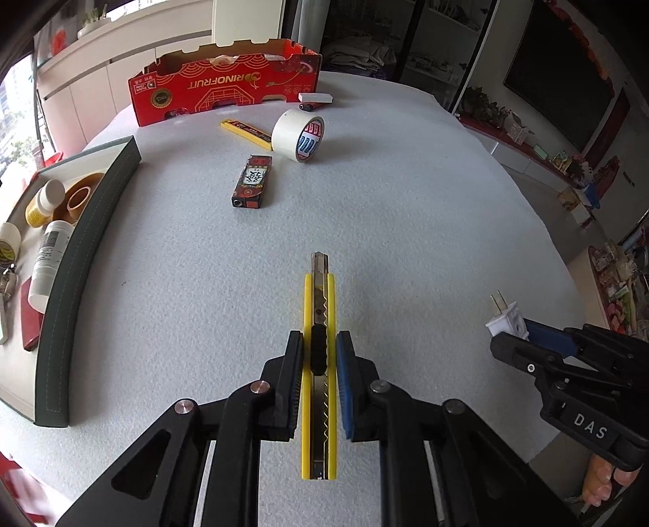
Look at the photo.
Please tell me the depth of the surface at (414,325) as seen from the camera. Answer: The depth is 0.163 metres.
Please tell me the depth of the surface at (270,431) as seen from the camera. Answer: The depth is 0.064 metres.
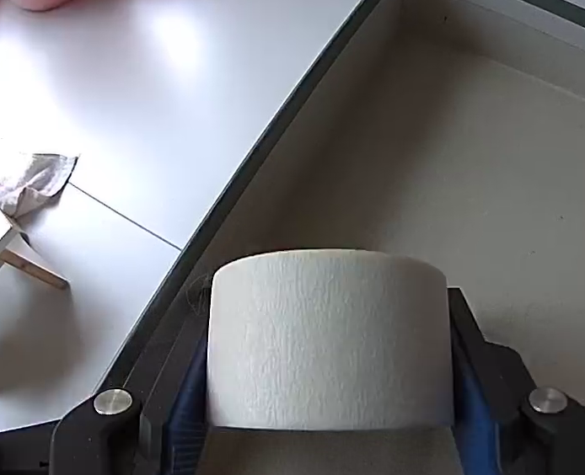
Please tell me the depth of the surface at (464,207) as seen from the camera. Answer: The depth is 0.145 metres.
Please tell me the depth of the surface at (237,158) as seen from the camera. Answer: The depth is 0.800 metres.
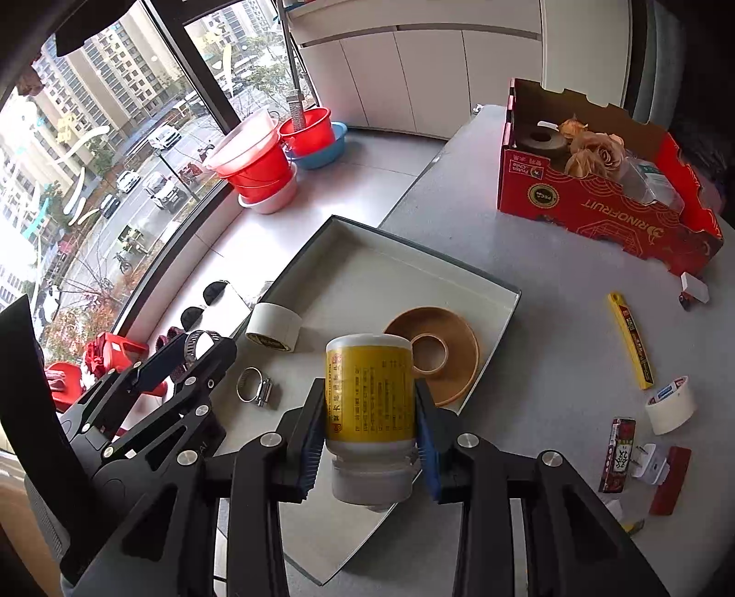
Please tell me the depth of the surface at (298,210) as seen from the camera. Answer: The depth is 1.195 metres.
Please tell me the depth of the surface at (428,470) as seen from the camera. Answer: The depth is 0.073 metres.
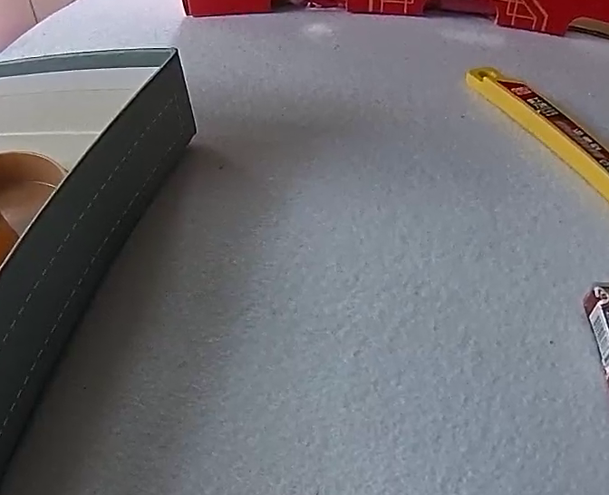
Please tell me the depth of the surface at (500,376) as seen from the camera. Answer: The depth is 0.127 metres.
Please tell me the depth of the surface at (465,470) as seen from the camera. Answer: The depth is 0.111 metres.
